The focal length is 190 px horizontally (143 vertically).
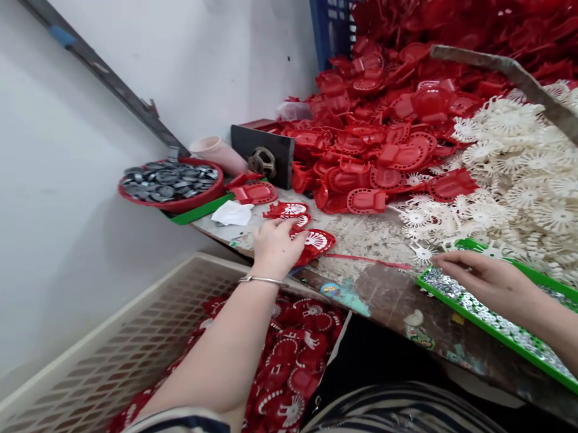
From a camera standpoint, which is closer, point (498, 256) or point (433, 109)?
point (498, 256)

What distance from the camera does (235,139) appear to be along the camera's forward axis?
0.665 metres

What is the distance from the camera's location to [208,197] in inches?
20.75

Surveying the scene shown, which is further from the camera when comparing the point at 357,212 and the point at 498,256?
the point at 357,212

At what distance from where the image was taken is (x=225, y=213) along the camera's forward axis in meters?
0.520

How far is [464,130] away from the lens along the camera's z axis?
0.314 meters

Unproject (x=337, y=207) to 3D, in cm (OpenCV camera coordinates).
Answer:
(11.4, -3.0, 46.1)

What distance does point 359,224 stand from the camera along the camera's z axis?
41.0cm

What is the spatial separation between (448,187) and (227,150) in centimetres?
53.5

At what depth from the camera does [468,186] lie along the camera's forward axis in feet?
0.986

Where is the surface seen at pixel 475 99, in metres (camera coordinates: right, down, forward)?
(0.404, -0.355, 0.317)

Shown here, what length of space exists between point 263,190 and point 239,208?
93 millimetres

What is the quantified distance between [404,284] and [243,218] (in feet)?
1.323

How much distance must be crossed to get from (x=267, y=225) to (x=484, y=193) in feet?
1.439

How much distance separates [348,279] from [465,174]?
369mm

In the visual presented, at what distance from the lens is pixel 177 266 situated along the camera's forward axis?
0.866 meters

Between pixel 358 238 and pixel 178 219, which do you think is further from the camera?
pixel 178 219

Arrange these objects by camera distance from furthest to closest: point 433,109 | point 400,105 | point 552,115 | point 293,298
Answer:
point 293,298, point 400,105, point 433,109, point 552,115

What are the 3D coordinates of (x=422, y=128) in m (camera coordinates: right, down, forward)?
(0.290, -0.268, 0.362)

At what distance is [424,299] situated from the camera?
0.255 meters

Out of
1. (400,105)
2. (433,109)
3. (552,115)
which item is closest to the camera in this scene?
(552,115)

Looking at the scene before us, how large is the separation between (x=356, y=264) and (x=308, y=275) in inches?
3.56

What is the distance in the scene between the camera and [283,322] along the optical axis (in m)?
0.784
